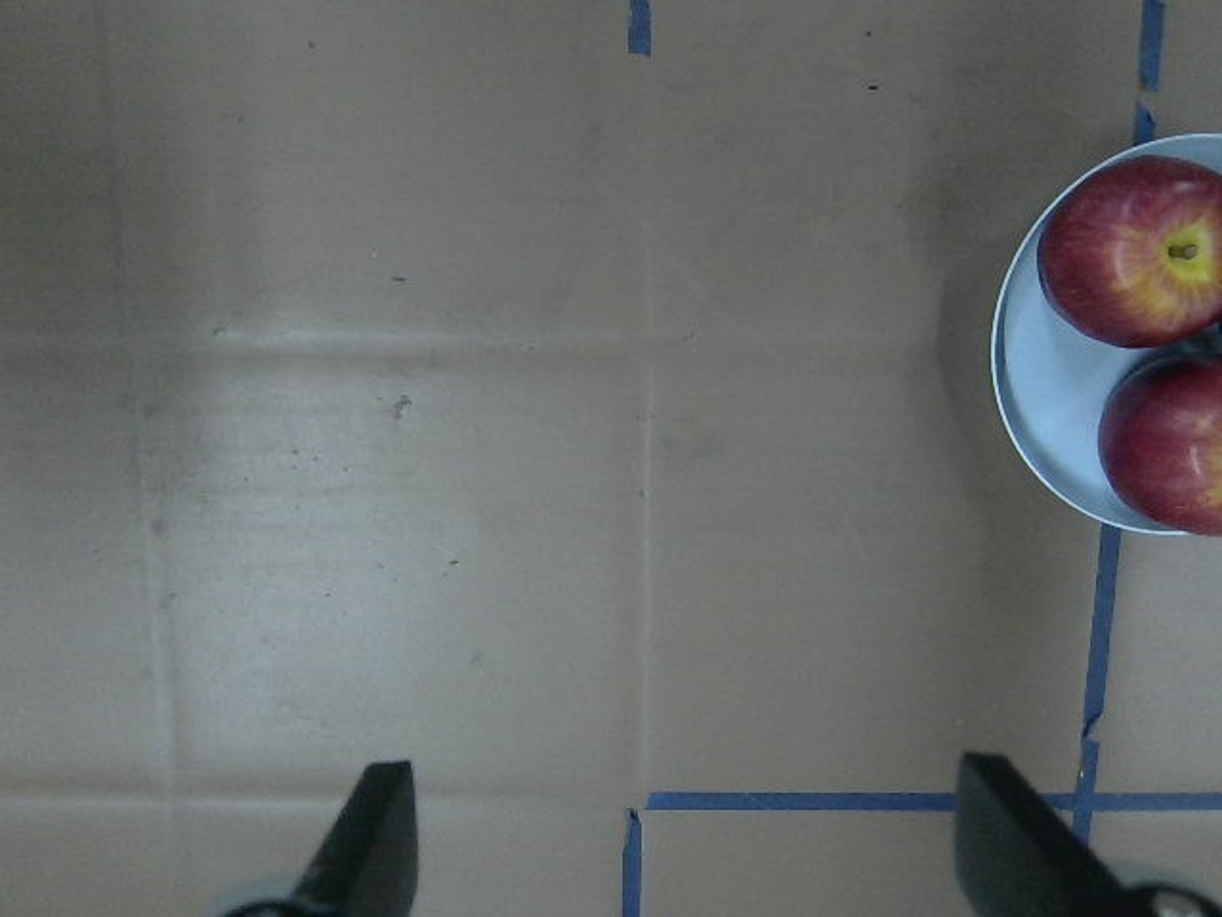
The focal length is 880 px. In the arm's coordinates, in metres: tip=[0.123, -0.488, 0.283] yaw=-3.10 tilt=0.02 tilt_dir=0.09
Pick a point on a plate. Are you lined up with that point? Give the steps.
Plate: at (1054, 373)
Where the gripper would land: (652, 523)
Offset right in the picture ≈ 0.191 m
Offset up in the picture ≈ 0.071 m
Picture right, in the arm's axes = (cos(yaw), sin(yaw)) = (cos(-3.10), sin(-3.10)) = (-0.999, -0.042)
Picture up, in the arm's axes = (-sin(yaw), cos(yaw)) = (0.042, -0.999)
Move = offset right × picture right + offset up × picture up = 0.191 × (-0.999, -0.042) + 0.071 × (0.042, -0.999) = (-0.188, -0.079) m
Target = tip + move = (0.123, -0.488) + (-0.188, -0.079) = (-0.065, -0.567) m
Length of the move = √((-0.188)² + (-0.079)²) = 0.204 m
Lined up (within 0.02 m)? 0.204 ≥ 0.02, so no
